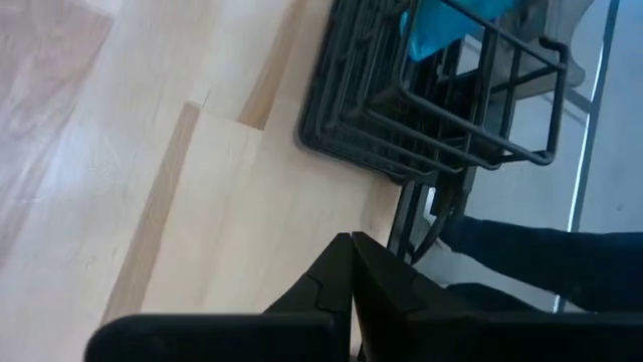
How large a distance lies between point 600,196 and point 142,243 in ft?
6.611

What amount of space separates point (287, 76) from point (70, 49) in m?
0.106

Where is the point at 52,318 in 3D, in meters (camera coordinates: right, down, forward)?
(-0.122, 0.060, 0.145)

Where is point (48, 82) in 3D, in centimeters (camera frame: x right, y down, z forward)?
(-12.7, -4.7, 14.9)

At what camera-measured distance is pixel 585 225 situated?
1.515 metres

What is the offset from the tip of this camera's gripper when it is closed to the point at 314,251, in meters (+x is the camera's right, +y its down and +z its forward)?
(-0.015, 0.021, 0.082)

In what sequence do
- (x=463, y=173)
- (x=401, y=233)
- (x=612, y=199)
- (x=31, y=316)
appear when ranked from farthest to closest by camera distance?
(x=612, y=199) > (x=401, y=233) > (x=463, y=173) > (x=31, y=316)

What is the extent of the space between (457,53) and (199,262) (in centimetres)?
19.6

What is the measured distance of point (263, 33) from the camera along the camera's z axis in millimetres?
187

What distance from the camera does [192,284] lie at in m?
0.167

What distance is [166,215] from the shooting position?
0.164 m

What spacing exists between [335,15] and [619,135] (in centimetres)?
211.5

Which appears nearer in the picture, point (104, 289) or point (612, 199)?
point (104, 289)

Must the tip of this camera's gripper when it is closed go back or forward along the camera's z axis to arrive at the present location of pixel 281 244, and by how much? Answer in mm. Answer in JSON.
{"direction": "forward", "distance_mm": 75}

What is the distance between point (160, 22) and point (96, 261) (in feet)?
0.405

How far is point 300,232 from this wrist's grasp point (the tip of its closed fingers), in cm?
8.3

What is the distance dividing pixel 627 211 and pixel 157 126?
220.6cm

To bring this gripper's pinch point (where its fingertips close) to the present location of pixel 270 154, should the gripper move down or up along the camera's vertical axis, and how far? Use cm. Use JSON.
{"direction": "up", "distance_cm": 3.6}

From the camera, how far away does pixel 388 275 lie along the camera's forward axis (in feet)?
0.241

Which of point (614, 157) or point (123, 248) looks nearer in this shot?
point (123, 248)

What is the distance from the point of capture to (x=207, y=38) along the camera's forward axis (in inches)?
6.92

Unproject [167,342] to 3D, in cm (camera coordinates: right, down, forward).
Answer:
(-1.7, 1.7, 3.5)

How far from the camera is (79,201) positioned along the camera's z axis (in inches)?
5.95

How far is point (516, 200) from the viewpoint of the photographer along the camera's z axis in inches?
53.00

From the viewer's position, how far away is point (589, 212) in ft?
5.032

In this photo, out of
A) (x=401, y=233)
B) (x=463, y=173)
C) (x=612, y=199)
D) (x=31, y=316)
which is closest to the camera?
(x=31, y=316)

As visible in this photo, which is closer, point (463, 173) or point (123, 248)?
point (123, 248)
